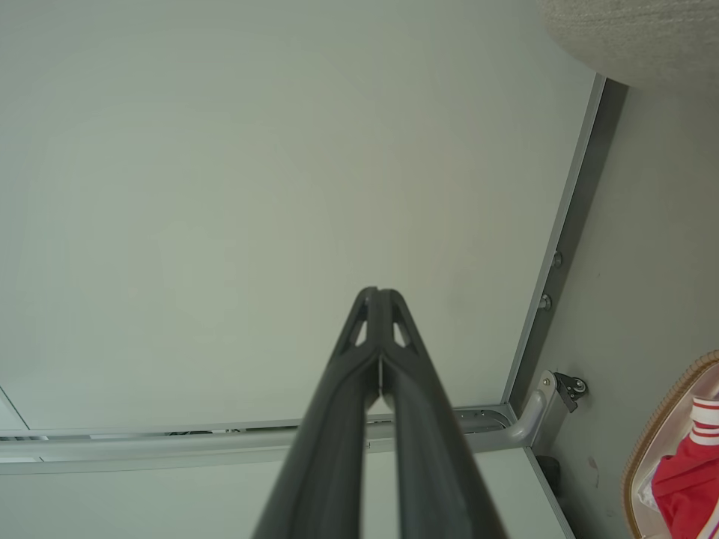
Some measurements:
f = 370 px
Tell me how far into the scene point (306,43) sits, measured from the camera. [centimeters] That's 52.4 centimeters.
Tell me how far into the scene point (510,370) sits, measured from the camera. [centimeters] That's 87.8 centimeters.
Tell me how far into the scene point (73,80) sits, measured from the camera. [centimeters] That's 51.5 centimeters.
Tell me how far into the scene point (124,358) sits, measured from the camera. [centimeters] That's 76.7 centimeters.
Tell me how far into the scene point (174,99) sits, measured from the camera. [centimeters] That's 54.4 centimeters.
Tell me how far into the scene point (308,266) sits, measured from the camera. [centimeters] That's 70.0 centimeters.
